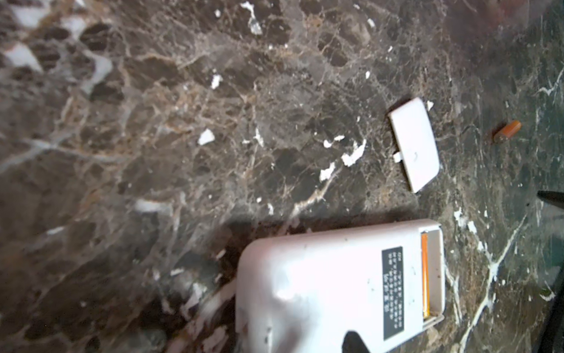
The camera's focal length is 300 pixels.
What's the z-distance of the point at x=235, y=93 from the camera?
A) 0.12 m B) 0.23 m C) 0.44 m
A) 0.12 m

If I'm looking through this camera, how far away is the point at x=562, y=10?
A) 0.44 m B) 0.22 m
A) 0.44 m

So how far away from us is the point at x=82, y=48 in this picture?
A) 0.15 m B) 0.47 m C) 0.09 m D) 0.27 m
C) 0.09 m

